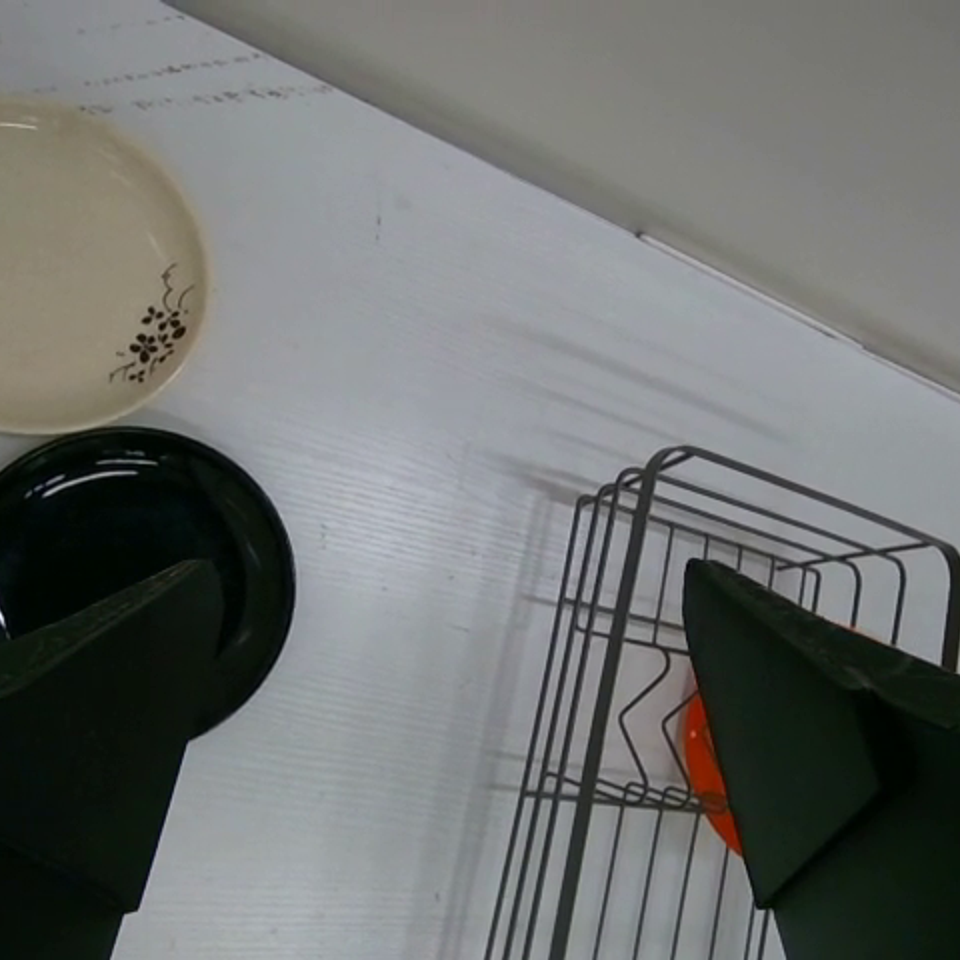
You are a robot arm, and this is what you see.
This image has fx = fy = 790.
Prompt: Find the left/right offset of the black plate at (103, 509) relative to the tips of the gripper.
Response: 16.4 cm to the left

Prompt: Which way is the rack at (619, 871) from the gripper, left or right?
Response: right

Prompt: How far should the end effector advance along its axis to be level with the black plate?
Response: 13.7 cm

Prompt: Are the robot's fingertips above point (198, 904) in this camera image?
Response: yes

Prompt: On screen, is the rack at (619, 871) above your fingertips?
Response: no

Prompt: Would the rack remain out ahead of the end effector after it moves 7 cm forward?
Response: no

